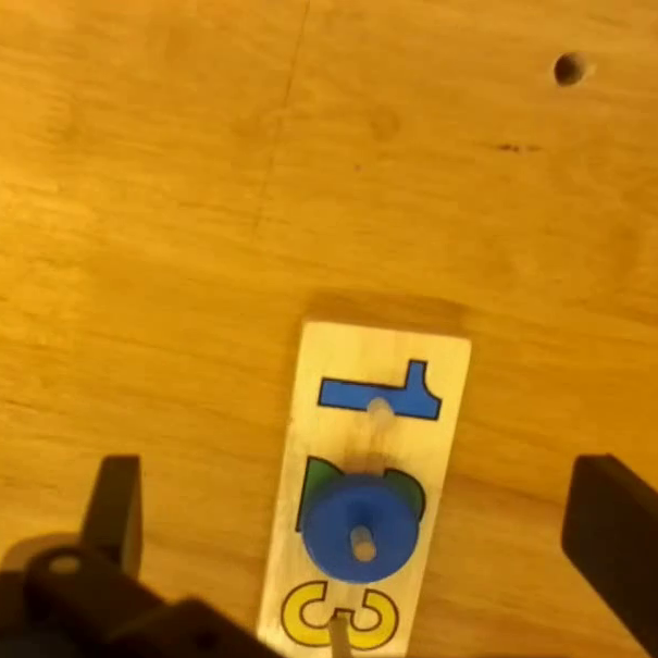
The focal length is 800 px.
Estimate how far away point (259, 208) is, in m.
0.25
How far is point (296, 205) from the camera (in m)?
0.25
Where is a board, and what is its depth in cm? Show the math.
Pixel: (319, 434)
Opposite edges: (279, 482), (439, 505)
Size in pixels = √((439 - 279)² + (505 - 482)²) = 162 px
Real size ≈ 5.4 cm
Depth = focal length · real size / size in pixels = 800 · 5.4 / 162 = 26.7 cm
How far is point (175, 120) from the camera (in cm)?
24.3
